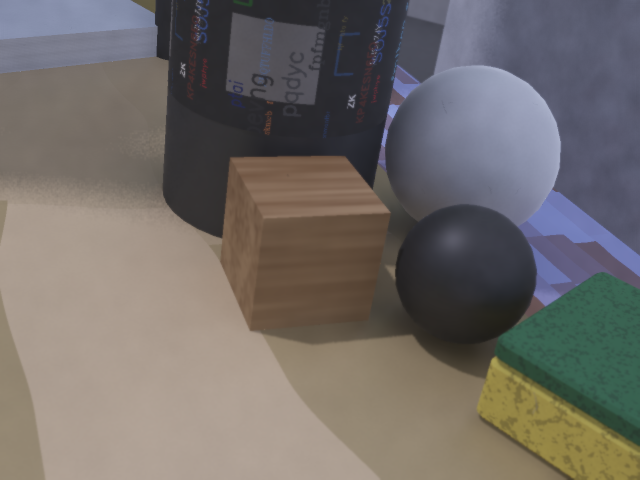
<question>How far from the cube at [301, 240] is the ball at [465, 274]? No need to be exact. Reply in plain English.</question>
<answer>distance from the ball at [465, 274] to the cube at [301, 240] is roughly 44 millimeters</answer>
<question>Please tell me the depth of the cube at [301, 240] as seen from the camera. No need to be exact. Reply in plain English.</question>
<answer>The camera is separated from the cube at [301, 240] by 221 millimeters.</answer>
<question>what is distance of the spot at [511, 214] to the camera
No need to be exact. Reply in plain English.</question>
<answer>The distance from the camera to the spot at [511, 214] comes out to 269 millimeters.</answer>
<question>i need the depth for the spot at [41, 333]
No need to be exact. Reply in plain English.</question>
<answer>The picture puts the spot at [41, 333] at a depth of 217 millimeters.</answer>
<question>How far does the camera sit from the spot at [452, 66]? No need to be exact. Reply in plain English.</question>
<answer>The spot at [452, 66] appears at a camera distance of 907 millimeters.</answer>
